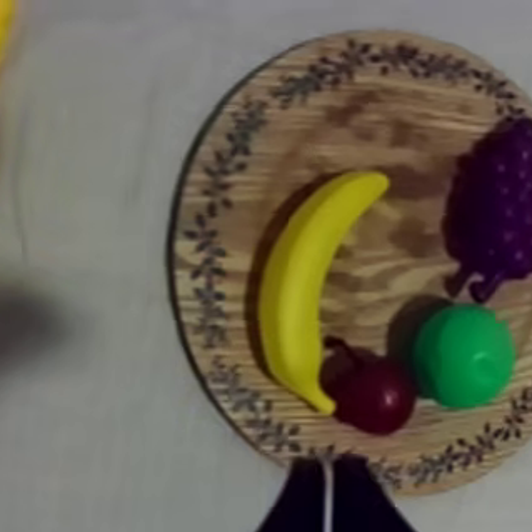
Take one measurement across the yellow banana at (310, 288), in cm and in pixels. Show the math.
Real size ≈ 13.6 cm
Edges: (287, 387), (338, 176)
Size in pixels = sqrt((338 - 287)^2 + (387 - 176)^2) = 217 px
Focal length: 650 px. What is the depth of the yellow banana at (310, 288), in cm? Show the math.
Distance = focal length * real size / size in pixels = 650 * 13.6 / 217 = 40.7 cm
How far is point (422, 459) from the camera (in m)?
0.450
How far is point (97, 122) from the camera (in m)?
0.373
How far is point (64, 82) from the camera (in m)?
0.364
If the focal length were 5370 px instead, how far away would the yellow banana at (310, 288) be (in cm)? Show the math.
Distance = focal length * real size / size in pixels = 5370 * 13.6 / 217 = 336.6 cm
